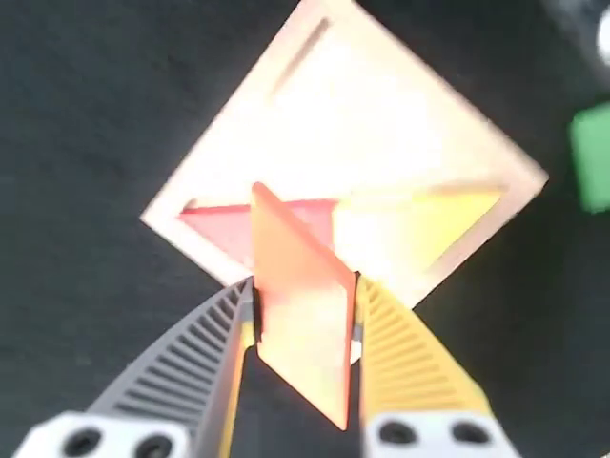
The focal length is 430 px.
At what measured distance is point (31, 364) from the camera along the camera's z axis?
23.6 cm

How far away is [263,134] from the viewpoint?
18.1cm

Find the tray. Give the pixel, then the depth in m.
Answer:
(285, 87), 0.174 m

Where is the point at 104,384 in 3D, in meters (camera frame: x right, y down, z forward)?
(-0.104, 0.087, 0.236)

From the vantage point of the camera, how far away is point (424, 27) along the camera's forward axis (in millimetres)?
167

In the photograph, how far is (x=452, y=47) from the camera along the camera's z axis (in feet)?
0.554

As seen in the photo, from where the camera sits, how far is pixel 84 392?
0.785ft

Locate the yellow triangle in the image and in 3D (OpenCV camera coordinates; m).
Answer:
(419,224), at (0.053, 0.000, 0.186)

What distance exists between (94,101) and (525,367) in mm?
234

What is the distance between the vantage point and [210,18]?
0.560 ft

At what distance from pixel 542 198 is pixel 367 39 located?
0.099m

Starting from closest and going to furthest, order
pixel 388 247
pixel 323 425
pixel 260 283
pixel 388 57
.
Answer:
1. pixel 260 283
2. pixel 388 57
3. pixel 388 247
4. pixel 323 425

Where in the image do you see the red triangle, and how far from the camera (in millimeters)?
(228,229), 193 millimeters

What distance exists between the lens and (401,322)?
0.354 feet

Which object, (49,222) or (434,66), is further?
(49,222)

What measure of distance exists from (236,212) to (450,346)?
0.400 ft

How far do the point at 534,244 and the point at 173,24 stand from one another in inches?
6.99

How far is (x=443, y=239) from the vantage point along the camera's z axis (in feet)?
0.616

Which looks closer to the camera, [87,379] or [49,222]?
[49,222]

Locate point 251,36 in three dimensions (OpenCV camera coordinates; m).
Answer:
(-0.017, -0.074, 0.172)
